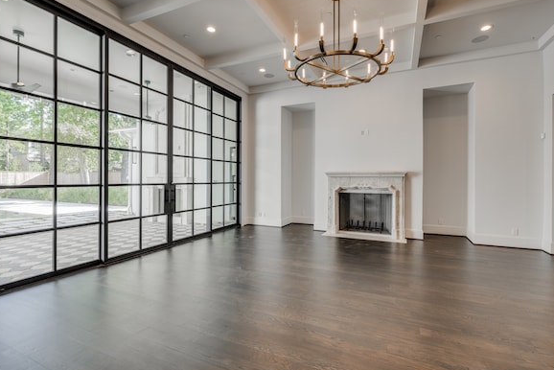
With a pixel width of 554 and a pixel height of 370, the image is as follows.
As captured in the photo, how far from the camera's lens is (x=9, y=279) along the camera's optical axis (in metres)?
3.13

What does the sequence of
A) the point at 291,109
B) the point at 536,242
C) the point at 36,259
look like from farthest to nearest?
1. the point at 291,109
2. the point at 536,242
3. the point at 36,259

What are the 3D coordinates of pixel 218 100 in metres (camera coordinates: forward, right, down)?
(6.41, -1.40, -2.03)

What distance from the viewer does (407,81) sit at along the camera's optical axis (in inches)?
219

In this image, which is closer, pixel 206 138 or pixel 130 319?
pixel 130 319

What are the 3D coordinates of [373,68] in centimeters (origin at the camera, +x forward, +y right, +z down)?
(589, 216, -261)

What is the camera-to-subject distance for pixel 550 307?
253 cm

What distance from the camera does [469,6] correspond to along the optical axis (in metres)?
3.54

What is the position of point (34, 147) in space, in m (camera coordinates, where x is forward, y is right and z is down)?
(3.27, -2.88, -0.45)

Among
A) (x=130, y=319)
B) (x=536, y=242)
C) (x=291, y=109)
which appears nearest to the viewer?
(x=130, y=319)

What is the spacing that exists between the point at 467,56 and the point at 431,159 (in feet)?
7.04

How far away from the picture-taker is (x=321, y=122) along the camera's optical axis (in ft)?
21.1

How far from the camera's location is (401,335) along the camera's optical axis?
2.11 m

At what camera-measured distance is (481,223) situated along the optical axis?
16.6 ft

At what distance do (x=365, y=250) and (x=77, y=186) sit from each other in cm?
452

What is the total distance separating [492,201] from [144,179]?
6.36m

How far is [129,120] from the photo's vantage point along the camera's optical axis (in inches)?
171

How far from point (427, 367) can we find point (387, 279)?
63.6 inches

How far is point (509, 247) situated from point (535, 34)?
12.1 ft

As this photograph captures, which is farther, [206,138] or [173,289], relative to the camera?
[206,138]

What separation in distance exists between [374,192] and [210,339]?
4648mm

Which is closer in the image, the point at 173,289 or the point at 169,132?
the point at 173,289

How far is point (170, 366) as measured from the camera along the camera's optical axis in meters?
1.80
